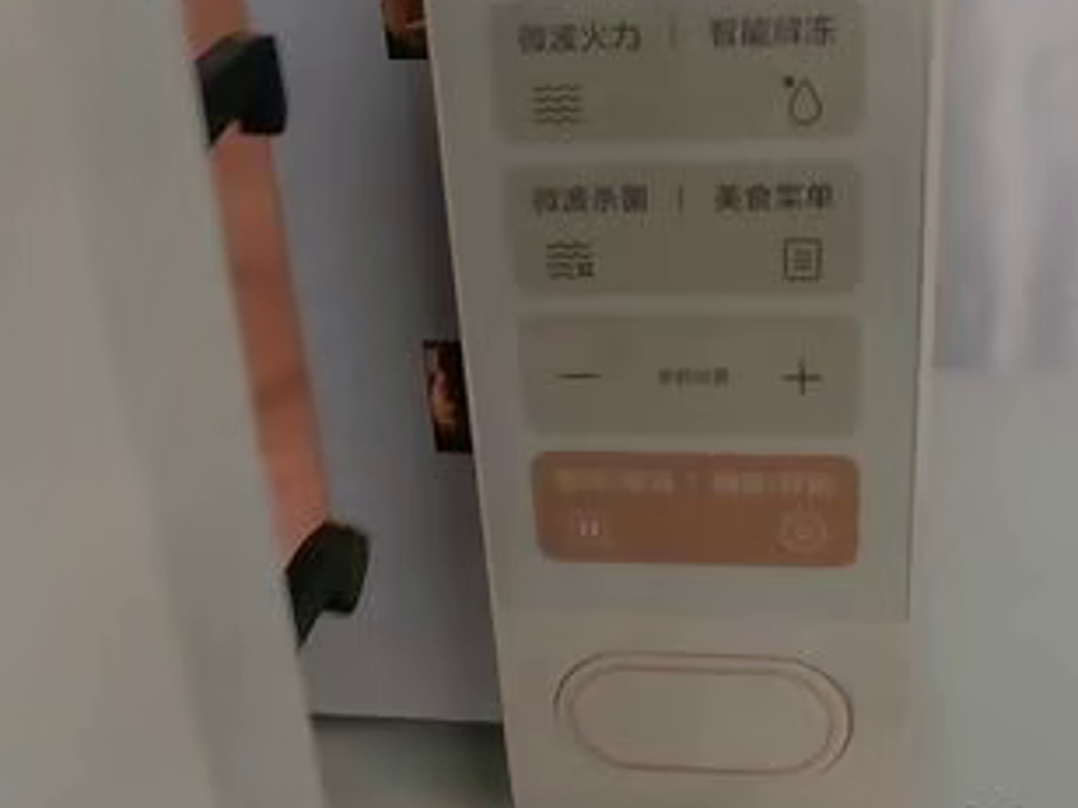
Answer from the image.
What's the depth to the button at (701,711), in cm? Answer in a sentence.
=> The camera sees the button at (701,711) at a depth of 26.6 cm.
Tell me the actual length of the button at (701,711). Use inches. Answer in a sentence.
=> The longest measurement of the button at (701,711) is around 2.3 in.
